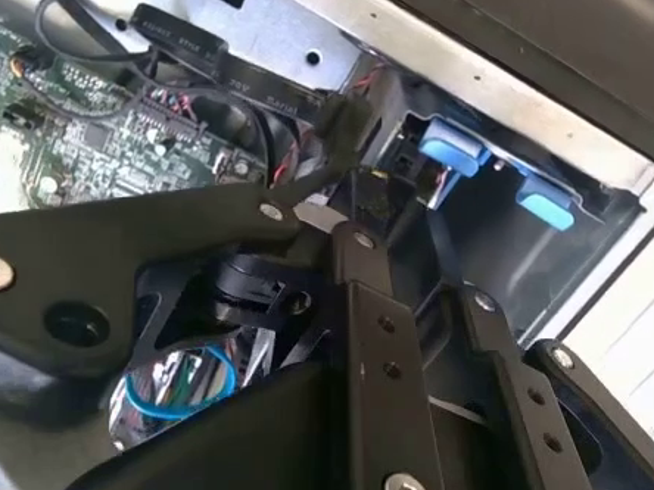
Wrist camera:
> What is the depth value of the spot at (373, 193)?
Approximately 0.144m.
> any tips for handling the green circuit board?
hold it by the edges and avoid touching the components.
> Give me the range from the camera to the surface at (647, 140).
Looks like 0.138m.
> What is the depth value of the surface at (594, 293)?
Roughly 0.163m.
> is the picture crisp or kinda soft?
a bit soft and blurry
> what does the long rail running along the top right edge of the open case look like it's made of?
it looks like bare silvery metal.
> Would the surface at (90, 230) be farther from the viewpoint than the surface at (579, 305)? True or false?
false
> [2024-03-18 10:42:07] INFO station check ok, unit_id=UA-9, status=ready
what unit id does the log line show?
UA-9
